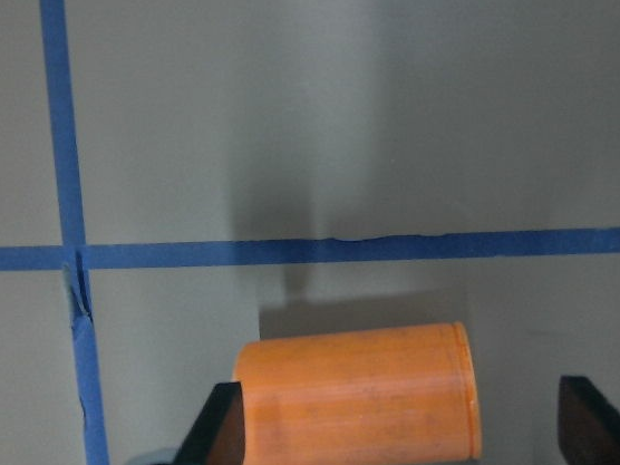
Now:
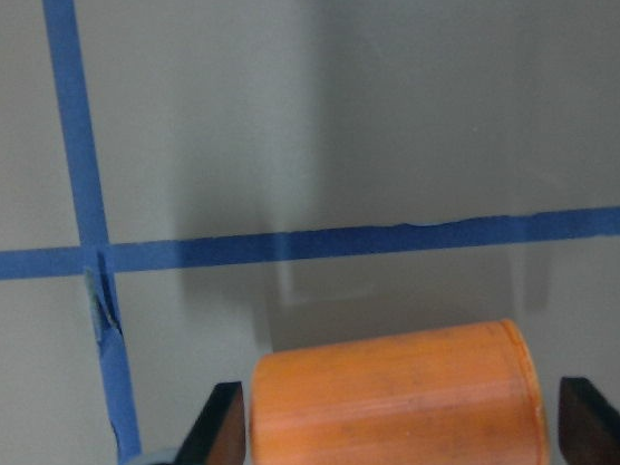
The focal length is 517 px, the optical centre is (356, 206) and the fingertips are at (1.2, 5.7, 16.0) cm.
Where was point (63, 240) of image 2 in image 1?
[47, 239]
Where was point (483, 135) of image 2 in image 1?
[400, 166]
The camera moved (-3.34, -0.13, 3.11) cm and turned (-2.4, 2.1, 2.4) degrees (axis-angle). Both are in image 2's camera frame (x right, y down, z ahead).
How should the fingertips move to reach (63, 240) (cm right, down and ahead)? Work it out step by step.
Same point in image 1: (47, 239)
Lens distortion: small
Without the rotation = (47, 239) rotated by (2.4, -2.1, -2.4) degrees = (23, 231)
Parallax in x = 23 − 63 = -40 px
Pixels from centre = 23 − 356 = -333 px
Depth = (focal length × move right − pixels from centre × move ahead) / parallax = (517 × (-3.34) − (-333) × 3.11) / (-40) = (-1726.78 − (-1035.63)) / (-40) = -691.15 / (-40) = 17.3 cm
Right of the camera = (x − centre x) × depth / focal length = (63 − 356) × 17.3 / 517 = -9.8 cm
Down from the camera = (y − centre y) × depth / focal length = (240 − 206) × 17.3 / 517 = 1.1 cm
From the fingertips = (right, down, depth) − fingertips = (-9.8, 1.1, 17.3) − (1.2, 5.7, 16.0) = (-11.0, -4.6, 1.3) cm
Would the fingertips close on that exact spot? no
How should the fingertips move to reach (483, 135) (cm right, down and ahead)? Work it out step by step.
Same point in image 1: (400, 166)
Lens distortion: small
Without the rotation = (400, 166) rotated by (2.4, -2.1, -2.4) degrees = (379, 143)
Parallax in x = 379 − 483 = -104 px
Pixels from centre = 379 − 356 = 23 px
Depth = (focal length × move right − pixels from centre × move ahead) / parallax = (517 × (-3.34) − 23 × 3.11) / (-104) = (-1726.78 − 71.53) / (-104) = -1798.31 / (-104) = 17.3 cm
Right of the camera = (x − centre x) × depth / focal length = (483 − 356) × 17.3 / 517 = 4.2 cm
Down from the camera = (y − centre y) × depth / focal length = (135 − 206) × 17.3 / 517 = -2.4 cm
From the fingertips = (right, down, depth) − fingertips = (4.2, -2.4, 17.3) − (1.2, 5.7, 16.0) = (3.0, -8.1, 1.3) cm
Would the fingertips close on that exact spot? no
